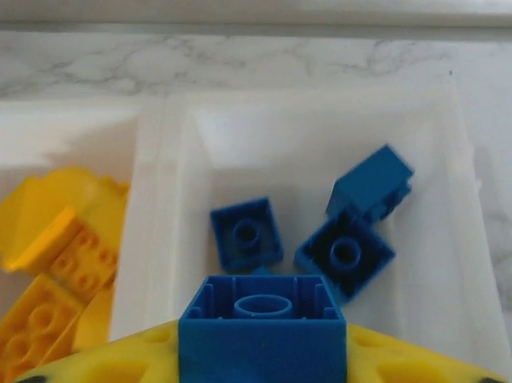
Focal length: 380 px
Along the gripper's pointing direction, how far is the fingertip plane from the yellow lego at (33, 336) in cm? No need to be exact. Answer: 7 centimeters.
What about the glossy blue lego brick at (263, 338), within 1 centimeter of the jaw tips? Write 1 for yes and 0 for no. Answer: 0
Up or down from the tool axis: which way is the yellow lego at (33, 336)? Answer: Down.
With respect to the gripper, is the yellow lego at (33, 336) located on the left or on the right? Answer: Left.
